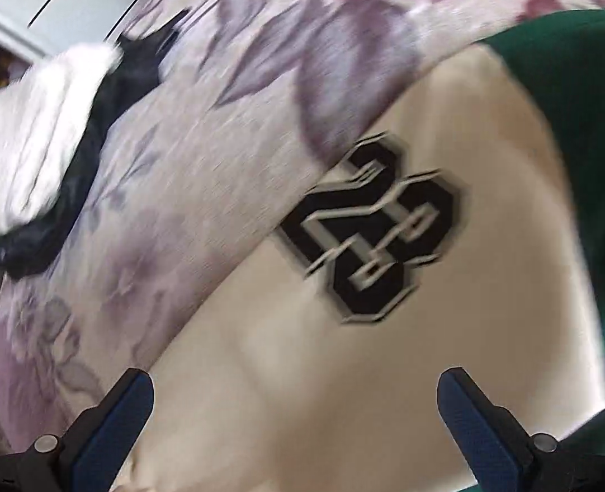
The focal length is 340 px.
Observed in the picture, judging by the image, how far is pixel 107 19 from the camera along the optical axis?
0.927m

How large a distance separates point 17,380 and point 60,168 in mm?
367

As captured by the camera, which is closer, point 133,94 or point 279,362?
point 279,362

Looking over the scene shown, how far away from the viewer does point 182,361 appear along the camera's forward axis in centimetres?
25.2

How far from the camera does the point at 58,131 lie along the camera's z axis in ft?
1.208

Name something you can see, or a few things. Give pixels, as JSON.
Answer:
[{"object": "floral bedspread", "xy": [292, 56]}, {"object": "jacket", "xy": [433, 337]}]

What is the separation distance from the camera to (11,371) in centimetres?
41.5

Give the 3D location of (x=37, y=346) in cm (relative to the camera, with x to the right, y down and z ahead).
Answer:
(-40.2, 14.5, 38.9)

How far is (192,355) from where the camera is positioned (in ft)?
0.820

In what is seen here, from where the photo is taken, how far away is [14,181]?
1.057 feet

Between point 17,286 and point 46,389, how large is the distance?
0.223 meters

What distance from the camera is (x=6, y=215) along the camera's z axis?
316mm

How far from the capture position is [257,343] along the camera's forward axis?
0.234 metres

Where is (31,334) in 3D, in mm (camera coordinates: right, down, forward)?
(-431, 132, 406)

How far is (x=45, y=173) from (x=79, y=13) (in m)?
0.992

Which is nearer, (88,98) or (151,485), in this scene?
(151,485)

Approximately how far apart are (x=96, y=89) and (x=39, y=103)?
0.283 ft
